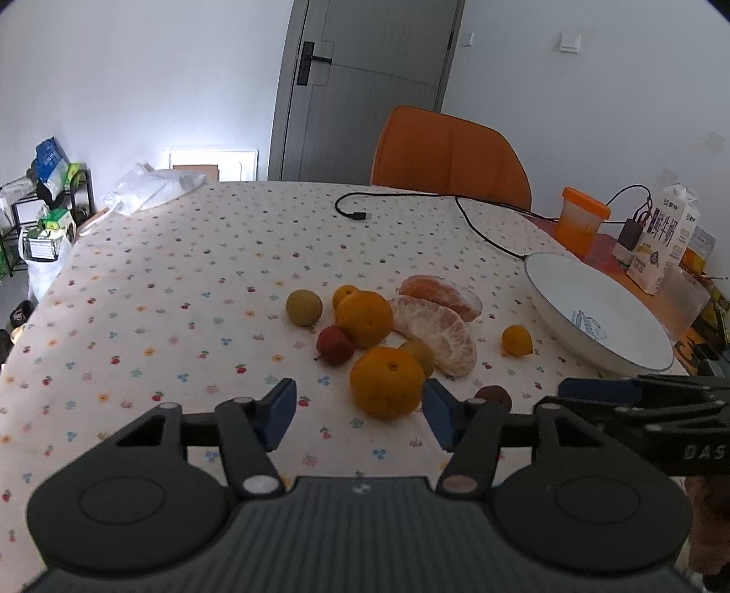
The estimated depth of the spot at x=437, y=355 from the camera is 22.9 centimetres.
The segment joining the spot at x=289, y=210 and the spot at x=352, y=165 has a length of 142.4 centimetres.
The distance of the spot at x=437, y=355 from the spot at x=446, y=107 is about 178.5 centimetres.
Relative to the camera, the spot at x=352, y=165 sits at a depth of 169.8 centimetres.
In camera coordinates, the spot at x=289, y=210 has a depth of 41.6 centimetres.
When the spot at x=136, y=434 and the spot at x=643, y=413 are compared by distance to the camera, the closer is the spot at x=136, y=434.
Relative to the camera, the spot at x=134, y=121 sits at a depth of 119.0 centimetres.
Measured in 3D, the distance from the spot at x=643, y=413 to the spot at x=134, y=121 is 188.4 centimetres.
